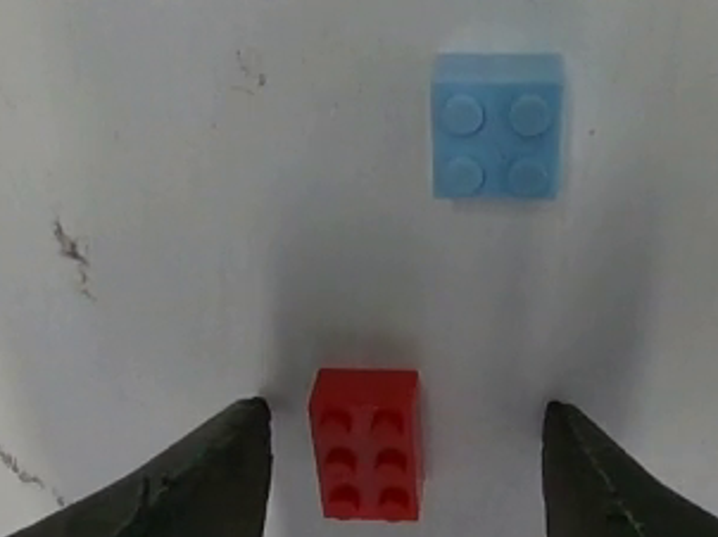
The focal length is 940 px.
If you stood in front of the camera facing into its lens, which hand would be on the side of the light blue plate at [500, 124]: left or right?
Left
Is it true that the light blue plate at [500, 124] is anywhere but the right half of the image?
No
